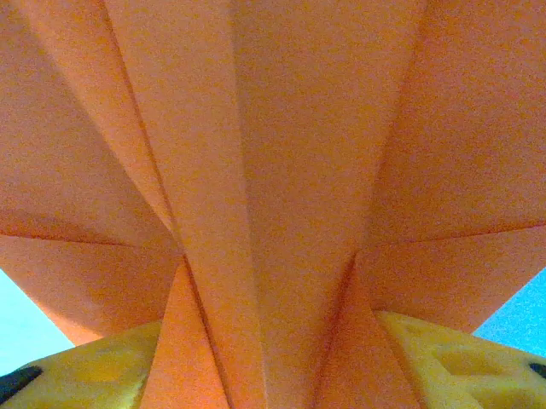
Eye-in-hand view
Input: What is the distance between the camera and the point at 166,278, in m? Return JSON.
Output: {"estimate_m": 0.087}
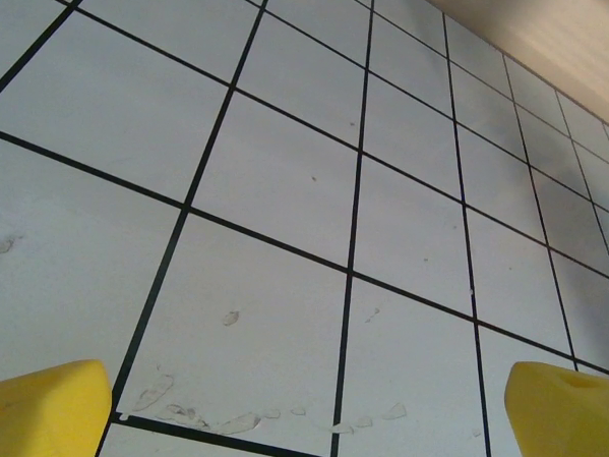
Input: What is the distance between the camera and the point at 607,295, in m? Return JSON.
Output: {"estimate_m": 0.365}
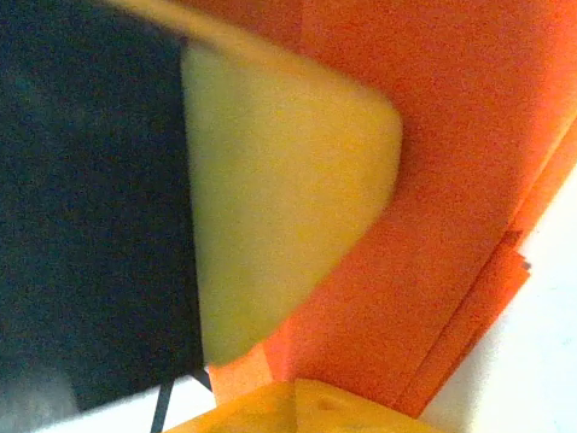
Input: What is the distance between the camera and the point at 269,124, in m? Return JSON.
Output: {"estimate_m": 0.045}
